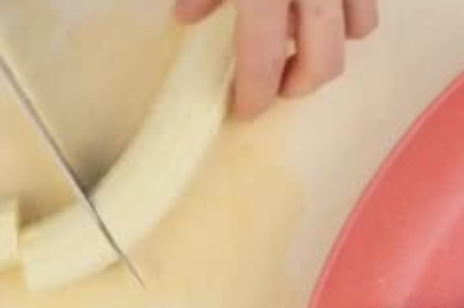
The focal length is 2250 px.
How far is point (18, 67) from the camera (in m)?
0.903
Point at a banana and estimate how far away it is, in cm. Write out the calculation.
Position in the image: (143, 164)
Edge pixels: (47, 289), (234, 14)
Apparent size = √((234 − 47)² + (289 − 14)²) = 333 px
True size ≈ 12.8 cm
Distance = focal length × true size ÷ apparent size = 2250 × 12.8 ÷ 333 = 86.5 cm
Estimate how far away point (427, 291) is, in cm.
89.3
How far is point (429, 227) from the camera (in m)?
0.895
